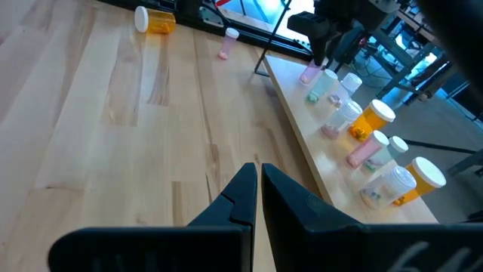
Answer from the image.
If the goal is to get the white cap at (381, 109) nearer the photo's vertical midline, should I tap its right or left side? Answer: Right.
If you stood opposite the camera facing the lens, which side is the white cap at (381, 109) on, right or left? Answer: Left.
